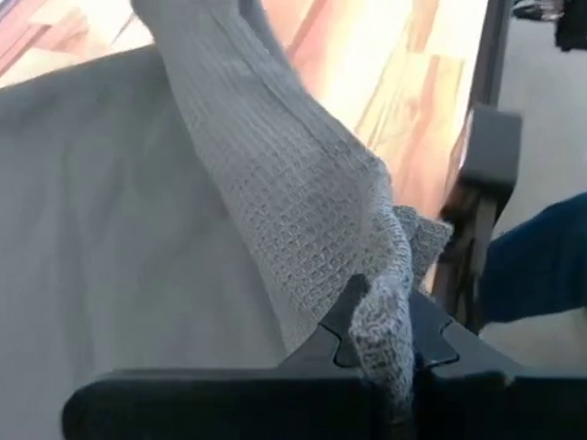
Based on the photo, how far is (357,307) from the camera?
78mm

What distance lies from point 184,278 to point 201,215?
0.127ft

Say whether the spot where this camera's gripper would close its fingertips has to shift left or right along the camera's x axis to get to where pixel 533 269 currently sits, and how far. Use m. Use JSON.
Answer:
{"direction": "right", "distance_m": 0.373}

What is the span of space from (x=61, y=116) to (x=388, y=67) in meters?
0.235

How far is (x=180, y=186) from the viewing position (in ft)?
0.831

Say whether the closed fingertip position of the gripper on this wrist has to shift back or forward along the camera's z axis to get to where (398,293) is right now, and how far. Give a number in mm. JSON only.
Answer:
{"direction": "back", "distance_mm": 30}

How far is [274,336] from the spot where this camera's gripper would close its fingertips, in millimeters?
101

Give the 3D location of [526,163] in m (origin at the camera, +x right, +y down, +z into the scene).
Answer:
(0.746, -0.183, 1.199)

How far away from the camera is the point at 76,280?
0.758 ft

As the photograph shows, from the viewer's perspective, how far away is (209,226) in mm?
236

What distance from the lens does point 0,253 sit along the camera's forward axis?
0.246 metres

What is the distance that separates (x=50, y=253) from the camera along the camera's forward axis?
0.796 ft

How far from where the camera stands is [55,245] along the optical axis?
0.805ft

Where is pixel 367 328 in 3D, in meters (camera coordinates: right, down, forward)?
(0.013, 0.019, 0.068)

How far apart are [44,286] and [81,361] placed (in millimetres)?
52

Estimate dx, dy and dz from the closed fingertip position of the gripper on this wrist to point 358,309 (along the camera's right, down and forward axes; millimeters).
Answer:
(-8, -3, -31)

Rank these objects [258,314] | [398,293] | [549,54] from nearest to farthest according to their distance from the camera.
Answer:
[398,293] → [258,314] → [549,54]

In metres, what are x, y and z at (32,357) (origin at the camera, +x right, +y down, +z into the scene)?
(-0.132, 0.070, 0.212)

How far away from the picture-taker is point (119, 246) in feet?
0.787

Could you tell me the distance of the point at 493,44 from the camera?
0.946ft

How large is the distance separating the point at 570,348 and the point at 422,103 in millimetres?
965

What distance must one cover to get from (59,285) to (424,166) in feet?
0.728

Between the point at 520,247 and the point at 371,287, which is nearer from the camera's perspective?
the point at 371,287

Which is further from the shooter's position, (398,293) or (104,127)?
(104,127)

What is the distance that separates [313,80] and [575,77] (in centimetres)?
153.3

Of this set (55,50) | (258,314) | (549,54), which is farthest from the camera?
(549,54)

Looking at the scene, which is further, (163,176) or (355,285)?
(163,176)
